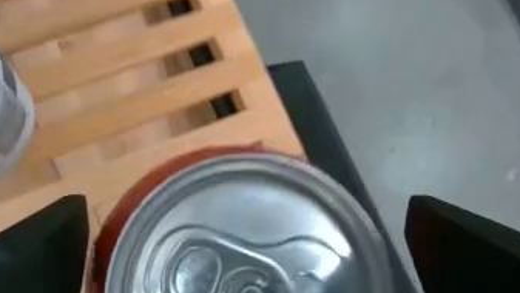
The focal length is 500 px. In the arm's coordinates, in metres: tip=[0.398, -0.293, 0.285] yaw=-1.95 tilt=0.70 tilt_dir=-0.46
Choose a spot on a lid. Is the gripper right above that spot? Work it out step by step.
Lid: at (246, 279)
Spot straight below the gripper: (261, 220)
Error right in the image ≈ -0.008 m
Error up in the image ≈ -0.014 m
Image right, in the arm's axes = (cos(yaw), sin(yaw)) = (cos(-1.95), sin(-1.95)) = (-0.370, -0.929)
Image up, in the arm's axes = (-sin(yaw), cos(yaw)) = (0.929, -0.370)
Move = error right × image right + error up × image up = -0.008 × (-0.370, -0.929) + (-0.014) × (0.929, -0.370) = (-0.010, 0.013) m
Goal = tip + move = (0.398, -0.293) + (-0.010, 0.013) = (0.388, -0.280) m
Length of the move = √((-0.010)² + 0.013²) = 0.016 m
Lined up (within 0.02 m)? 0.016 < 0.02, so yes
